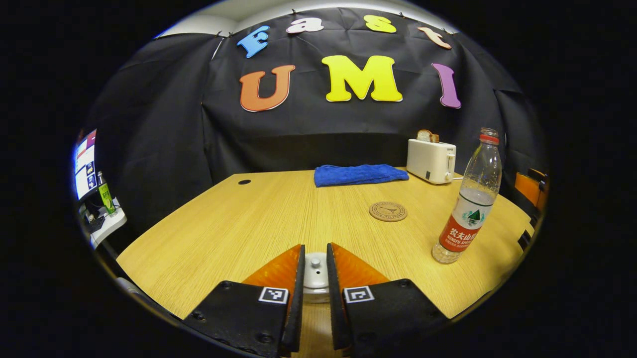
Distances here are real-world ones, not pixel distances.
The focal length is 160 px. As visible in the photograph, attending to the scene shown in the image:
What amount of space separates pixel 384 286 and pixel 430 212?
31.3 centimetres

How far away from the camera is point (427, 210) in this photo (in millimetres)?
297

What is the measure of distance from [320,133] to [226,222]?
513mm

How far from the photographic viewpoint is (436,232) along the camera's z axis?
21.8 cm

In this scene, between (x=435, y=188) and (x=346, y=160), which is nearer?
(x=435, y=188)

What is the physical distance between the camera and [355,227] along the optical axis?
0.27 m

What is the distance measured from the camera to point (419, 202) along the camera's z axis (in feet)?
1.12

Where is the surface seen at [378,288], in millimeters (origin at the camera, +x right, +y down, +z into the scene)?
(35, 70, 65)

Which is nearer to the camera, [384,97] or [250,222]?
[250,222]

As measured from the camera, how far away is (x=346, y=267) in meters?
0.10

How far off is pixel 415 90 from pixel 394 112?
0.18 metres

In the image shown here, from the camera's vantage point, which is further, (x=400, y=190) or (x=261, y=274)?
(x=400, y=190)

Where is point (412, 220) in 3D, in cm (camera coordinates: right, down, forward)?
(19.3, 9.2, 27.0)

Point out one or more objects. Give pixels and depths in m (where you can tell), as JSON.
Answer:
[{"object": "folded blue towel", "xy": [359, 174], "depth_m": 0.515}, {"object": "white teapot lid", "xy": [315, 278], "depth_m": 0.101}, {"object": "white toaster", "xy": [431, 160], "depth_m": 0.424}, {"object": "round cork coaster", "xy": [388, 211], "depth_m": 0.311}, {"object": "water bottle", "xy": [470, 199]}, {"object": "green bottle", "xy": [105, 194]}]

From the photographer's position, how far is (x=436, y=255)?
15.5 centimetres

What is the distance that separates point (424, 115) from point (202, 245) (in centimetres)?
88.2

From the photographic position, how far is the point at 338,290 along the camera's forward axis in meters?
0.07

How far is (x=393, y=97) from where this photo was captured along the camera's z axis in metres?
0.53
